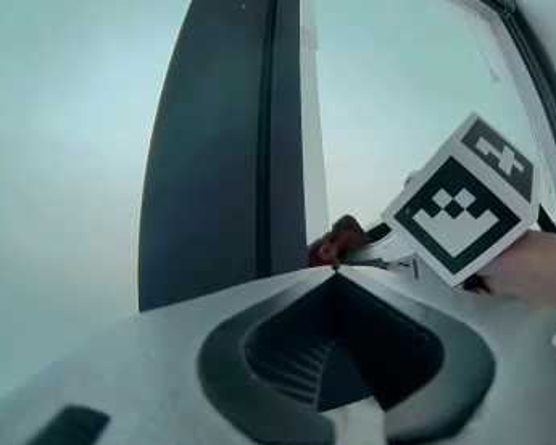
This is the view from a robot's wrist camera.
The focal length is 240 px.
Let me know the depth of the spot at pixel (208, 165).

around 16.6 cm

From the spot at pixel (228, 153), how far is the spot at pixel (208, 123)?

around 2.8 cm

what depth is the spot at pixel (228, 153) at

around 16.9 cm

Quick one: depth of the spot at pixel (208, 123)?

around 16.8 cm

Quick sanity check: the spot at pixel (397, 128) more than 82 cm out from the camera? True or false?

false

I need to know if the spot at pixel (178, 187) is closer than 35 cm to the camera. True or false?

true

